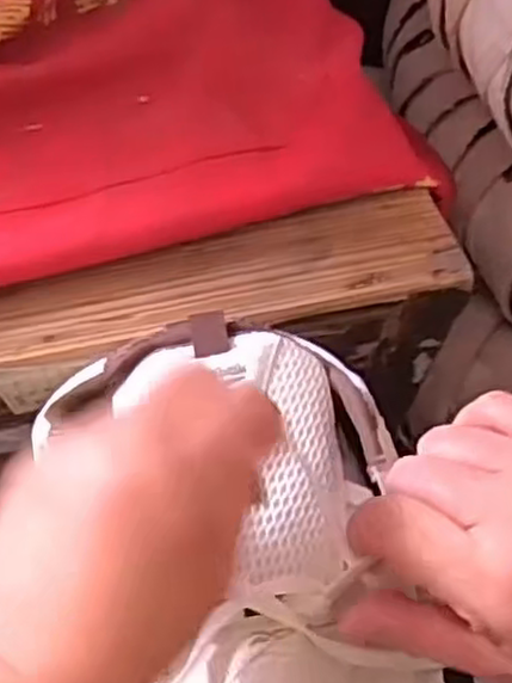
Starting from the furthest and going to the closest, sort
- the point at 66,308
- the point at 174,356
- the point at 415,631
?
the point at 66,308 → the point at 174,356 → the point at 415,631

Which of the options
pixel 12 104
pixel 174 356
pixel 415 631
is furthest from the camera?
pixel 12 104

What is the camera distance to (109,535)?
0.235 m

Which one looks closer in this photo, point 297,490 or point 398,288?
point 297,490

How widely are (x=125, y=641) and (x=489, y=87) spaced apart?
0.392 metres

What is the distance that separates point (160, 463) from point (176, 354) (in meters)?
0.128

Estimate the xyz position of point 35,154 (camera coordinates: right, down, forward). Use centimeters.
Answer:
(-11.4, -9.6, 43.4)

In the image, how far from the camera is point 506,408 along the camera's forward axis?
308 mm

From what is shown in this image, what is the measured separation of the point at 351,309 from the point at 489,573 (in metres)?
0.182

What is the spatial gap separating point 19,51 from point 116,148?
0.291 ft

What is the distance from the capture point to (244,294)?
16.14 inches

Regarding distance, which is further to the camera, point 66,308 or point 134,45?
point 134,45

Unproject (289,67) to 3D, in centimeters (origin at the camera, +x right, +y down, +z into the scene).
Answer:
(1.8, -14.9, 46.8)

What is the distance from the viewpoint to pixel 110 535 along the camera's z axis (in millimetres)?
234

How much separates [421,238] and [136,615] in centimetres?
26.6

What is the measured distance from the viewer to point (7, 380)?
1.285ft

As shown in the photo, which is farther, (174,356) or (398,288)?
(398,288)

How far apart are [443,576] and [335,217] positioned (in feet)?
0.696

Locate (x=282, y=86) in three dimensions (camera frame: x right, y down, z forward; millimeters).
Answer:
(14, -137, 461)

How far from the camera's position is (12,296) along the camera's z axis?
40.0cm

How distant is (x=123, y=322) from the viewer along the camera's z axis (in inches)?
15.70

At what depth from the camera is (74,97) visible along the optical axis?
45.8 cm

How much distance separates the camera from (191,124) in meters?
0.449
